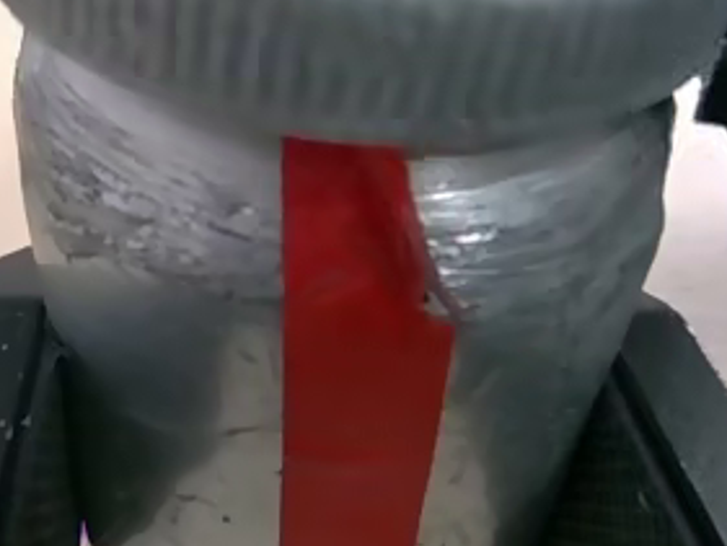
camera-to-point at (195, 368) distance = 6 cm
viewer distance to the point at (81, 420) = 7 cm
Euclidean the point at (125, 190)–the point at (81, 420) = 2 cm
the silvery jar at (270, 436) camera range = 6 cm
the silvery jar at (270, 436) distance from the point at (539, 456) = 2 cm
